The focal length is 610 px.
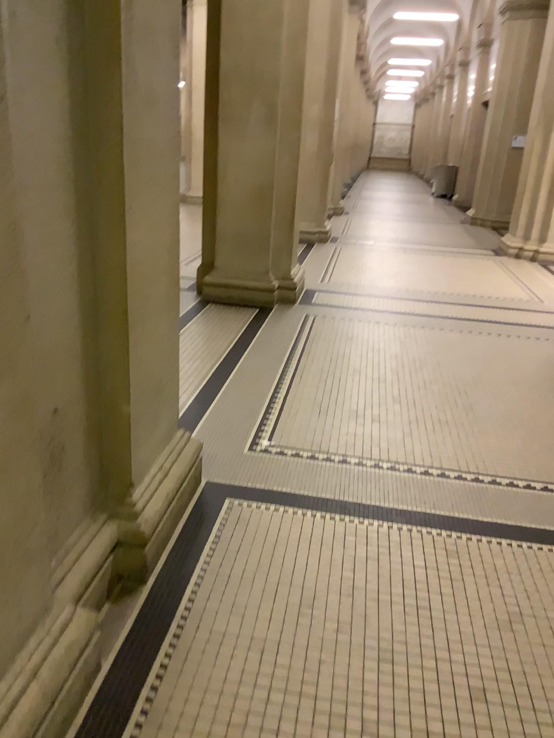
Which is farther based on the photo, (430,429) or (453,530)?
(430,429)

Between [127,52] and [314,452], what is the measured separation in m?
2.02

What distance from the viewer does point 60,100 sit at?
1539 mm

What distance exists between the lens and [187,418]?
3391 millimetres

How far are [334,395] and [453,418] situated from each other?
719 millimetres

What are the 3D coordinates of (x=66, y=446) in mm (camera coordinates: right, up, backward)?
(-613, -252, -1792)

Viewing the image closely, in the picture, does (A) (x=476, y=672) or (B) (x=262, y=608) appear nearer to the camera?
(A) (x=476, y=672)

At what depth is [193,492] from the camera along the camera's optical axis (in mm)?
2682

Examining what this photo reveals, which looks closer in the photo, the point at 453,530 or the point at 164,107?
the point at 164,107

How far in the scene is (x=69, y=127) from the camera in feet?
5.27

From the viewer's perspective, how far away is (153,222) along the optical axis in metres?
2.07

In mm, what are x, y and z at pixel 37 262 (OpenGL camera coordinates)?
(-567, 235, -1457)

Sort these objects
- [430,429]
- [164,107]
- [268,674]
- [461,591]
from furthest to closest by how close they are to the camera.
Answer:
1. [430,429]
2. [461,591]
3. [164,107]
4. [268,674]

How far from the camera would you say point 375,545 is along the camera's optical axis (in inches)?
95.4

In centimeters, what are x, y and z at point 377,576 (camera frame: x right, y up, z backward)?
(37, -79, -224)

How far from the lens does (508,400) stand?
3930mm

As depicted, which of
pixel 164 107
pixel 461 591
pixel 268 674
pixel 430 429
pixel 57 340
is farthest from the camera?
pixel 430 429

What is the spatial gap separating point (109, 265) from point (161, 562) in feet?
3.58

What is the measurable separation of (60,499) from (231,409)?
70.9 inches

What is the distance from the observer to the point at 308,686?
5.80ft

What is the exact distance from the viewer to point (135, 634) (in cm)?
190

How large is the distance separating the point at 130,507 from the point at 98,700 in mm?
635

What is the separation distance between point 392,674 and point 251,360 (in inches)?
106
